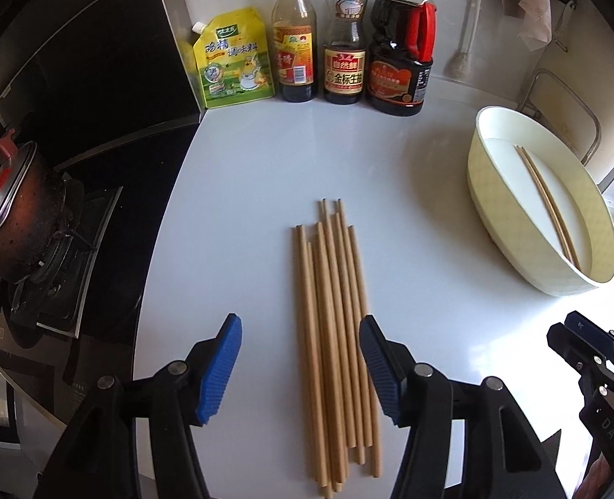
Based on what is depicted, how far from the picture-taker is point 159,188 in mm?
303

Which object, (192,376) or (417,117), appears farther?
(417,117)

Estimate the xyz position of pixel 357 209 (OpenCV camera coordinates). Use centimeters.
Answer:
(5.4, -4.3, 26.9)

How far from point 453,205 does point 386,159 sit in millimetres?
103

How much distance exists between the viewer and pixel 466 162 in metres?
0.305

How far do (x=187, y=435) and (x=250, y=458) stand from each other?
171 mm

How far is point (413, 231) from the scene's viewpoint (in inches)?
10.01

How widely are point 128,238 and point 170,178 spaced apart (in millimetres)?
101

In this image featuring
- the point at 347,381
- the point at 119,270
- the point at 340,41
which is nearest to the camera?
the point at 347,381

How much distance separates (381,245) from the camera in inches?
9.75

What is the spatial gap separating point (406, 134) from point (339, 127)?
0.327ft

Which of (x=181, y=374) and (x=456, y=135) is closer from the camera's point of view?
(x=181, y=374)

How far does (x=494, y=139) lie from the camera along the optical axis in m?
0.296

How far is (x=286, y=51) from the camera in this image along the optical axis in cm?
29.0

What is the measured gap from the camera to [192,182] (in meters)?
0.302

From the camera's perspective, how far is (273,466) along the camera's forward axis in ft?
0.509

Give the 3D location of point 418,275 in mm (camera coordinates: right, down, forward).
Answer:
(109, 25, 231)

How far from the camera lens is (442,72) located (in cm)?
35.7

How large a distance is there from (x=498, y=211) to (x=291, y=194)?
229mm

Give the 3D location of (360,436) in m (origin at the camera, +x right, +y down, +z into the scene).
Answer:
(0.044, 0.150, 0.163)

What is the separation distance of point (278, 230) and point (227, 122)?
0.769ft

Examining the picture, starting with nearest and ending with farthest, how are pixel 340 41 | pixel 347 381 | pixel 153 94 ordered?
pixel 347 381, pixel 340 41, pixel 153 94

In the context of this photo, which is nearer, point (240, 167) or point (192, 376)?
point (192, 376)
